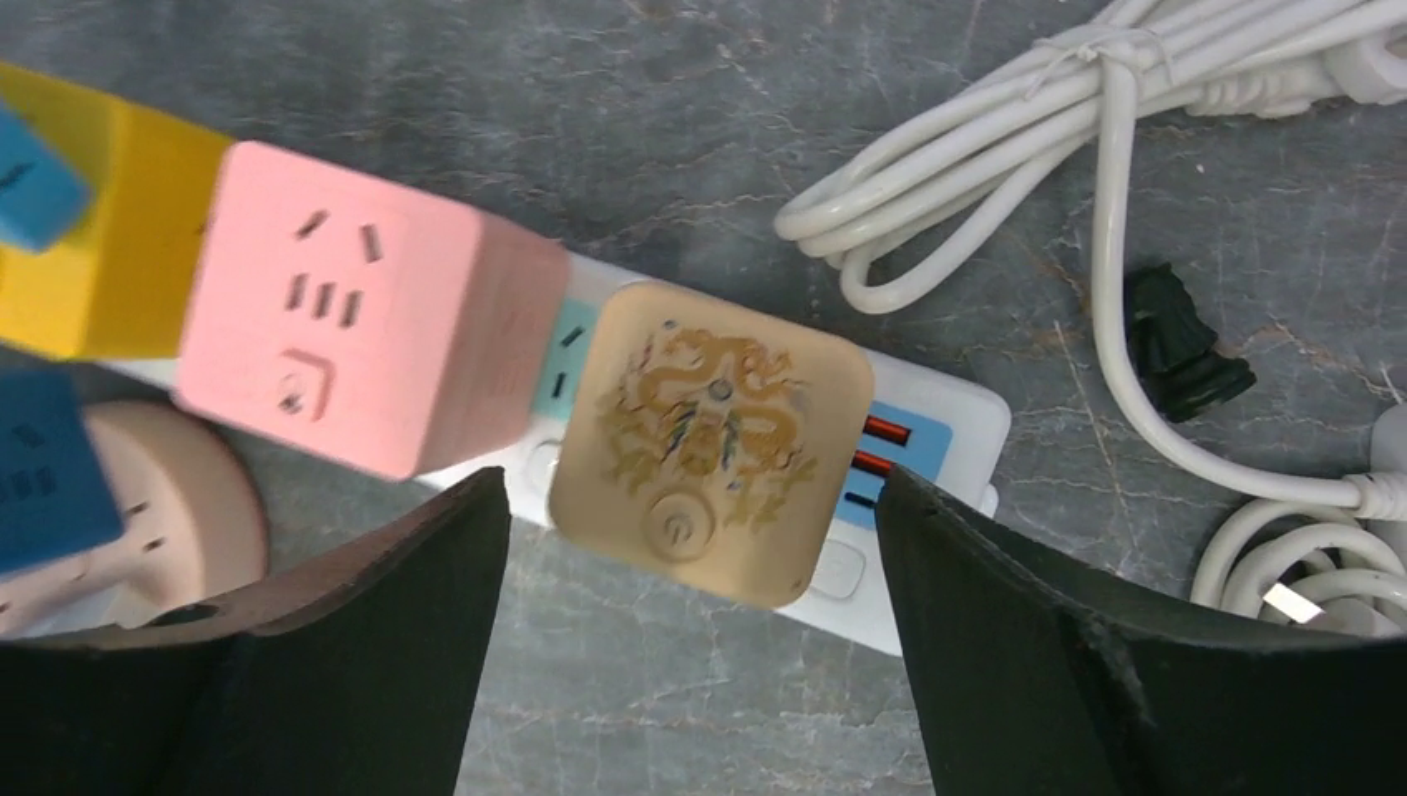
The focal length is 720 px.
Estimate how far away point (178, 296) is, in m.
0.175
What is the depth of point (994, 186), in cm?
18.5
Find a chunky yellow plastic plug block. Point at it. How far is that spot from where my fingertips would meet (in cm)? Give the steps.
Where the fingertips would meet: pixel (692, 481), depth ≈ 15.0 cm
Chunky yellow plastic plug block: pixel (95, 294), depth ≈ 15.6 cm
Ahead = object depth - fingertip depth = 15.6 - 15.0 = 0.6 cm
Right of the fingertips ≈ -13.2 cm
Down from the fingertips ≈ -4.0 cm
Straight-line distance = sqrt(ahead^2 + right^2 + down^2) = sqrt(0.6^2 + (-13.2)^2 + (-4.0)^2) = 13.8 cm
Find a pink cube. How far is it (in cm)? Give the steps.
Position in the image: (379, 294)
Opposite edges: (326, 456), (407, 188)
Size in the image = sqrt((407 - 326)^2 + (456 - 188)^2) = 280 px
Actual size ≈ 5.8 cm
Distance from the camera = focal length * actual size / size in the image = 720 * 5.8 / 280 = 14.9 cm
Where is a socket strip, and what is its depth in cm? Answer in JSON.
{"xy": [939, 418], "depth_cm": 19.0}
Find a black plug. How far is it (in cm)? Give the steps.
Position in the image: (1193, 380)
Opposite edges: (1138, 372), (1201, 321)
Size in the image = sqrt((1201 - 1138)^2 + (372 - 321)^2) = 81 px
Actual size ≈ 2.1 cm
Distance from the camera = focal length * actual size / size in the image = 720 * 2.1 / 81 = 18.7 cm
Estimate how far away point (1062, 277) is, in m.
0.211
